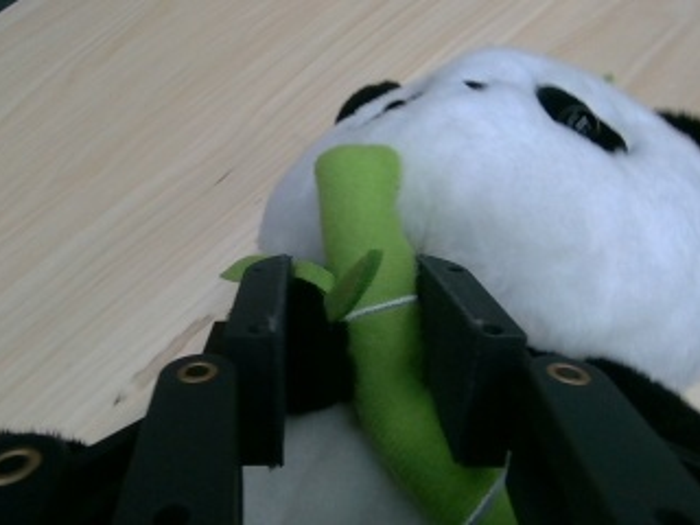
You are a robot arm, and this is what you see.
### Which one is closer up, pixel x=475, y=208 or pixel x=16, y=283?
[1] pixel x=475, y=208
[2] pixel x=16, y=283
[1] pixel x=475, y=208

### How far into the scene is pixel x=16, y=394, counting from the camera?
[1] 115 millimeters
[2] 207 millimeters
[2] 207 millimeters

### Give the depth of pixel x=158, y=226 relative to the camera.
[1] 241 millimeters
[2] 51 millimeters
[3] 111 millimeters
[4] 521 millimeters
[1] 241 millimeters

